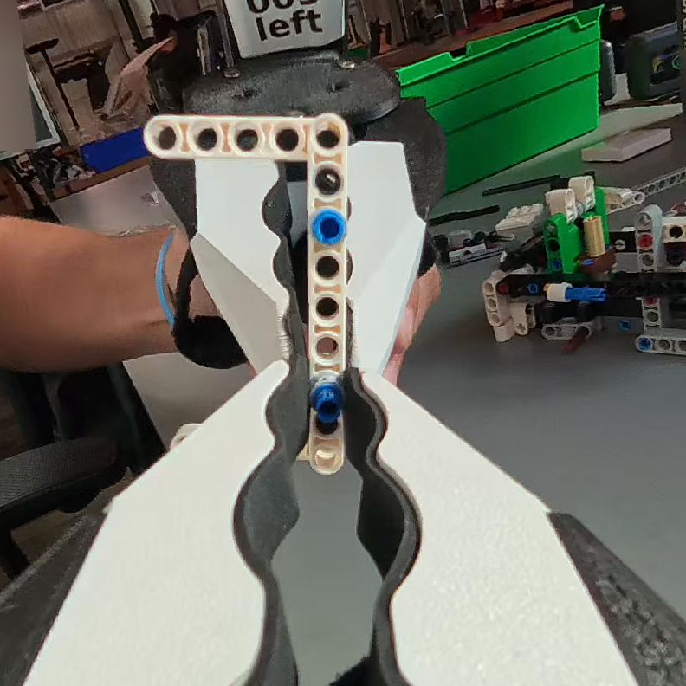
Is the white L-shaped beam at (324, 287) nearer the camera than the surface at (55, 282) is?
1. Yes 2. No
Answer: 1
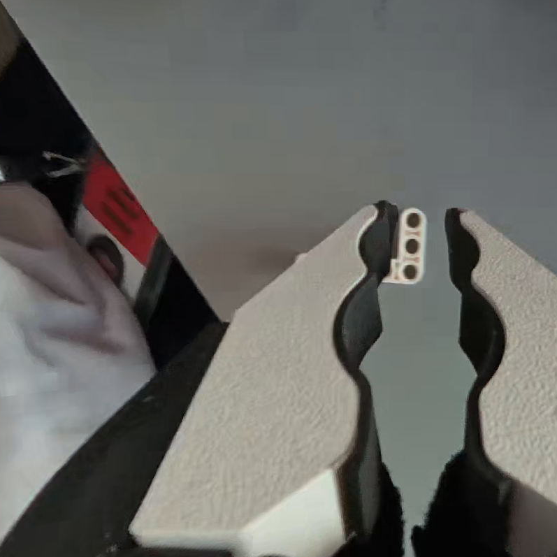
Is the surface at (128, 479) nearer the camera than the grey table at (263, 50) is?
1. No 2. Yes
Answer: 2
